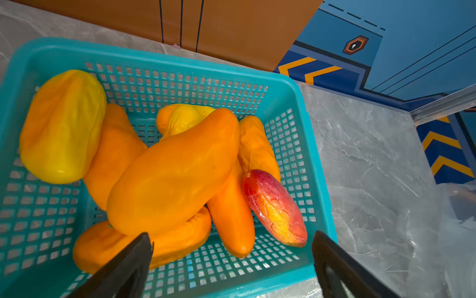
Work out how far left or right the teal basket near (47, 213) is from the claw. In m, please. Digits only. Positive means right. -0.199
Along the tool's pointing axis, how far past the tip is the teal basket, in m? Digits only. 0.067
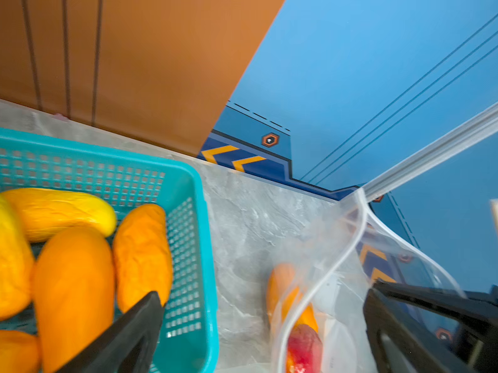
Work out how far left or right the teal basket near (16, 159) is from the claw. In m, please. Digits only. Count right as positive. -0.276
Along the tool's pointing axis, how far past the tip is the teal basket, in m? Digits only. 0.157
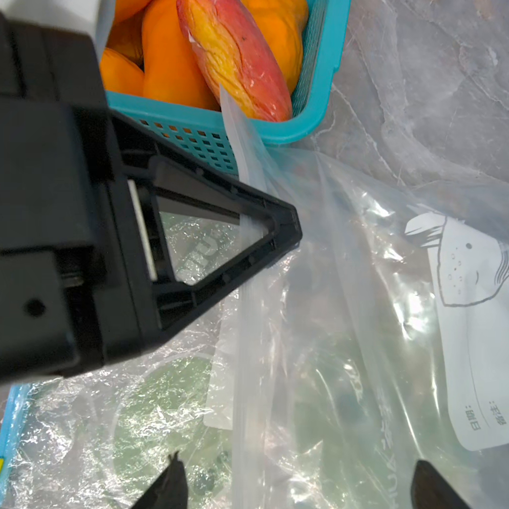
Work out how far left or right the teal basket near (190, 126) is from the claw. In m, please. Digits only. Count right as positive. -0.071
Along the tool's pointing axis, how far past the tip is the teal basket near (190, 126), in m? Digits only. 0.167
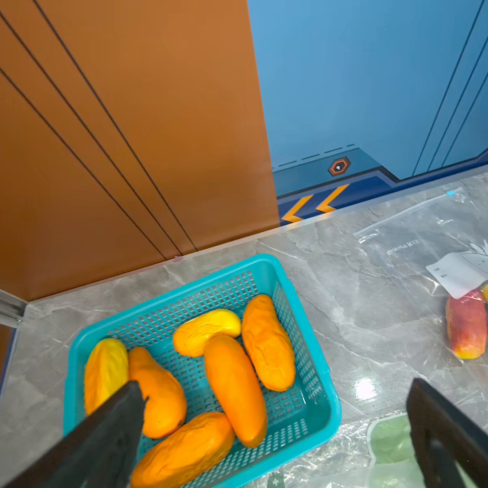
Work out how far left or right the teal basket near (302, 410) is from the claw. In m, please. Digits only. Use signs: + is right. +0.041
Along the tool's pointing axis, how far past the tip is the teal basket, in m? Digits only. 0.208
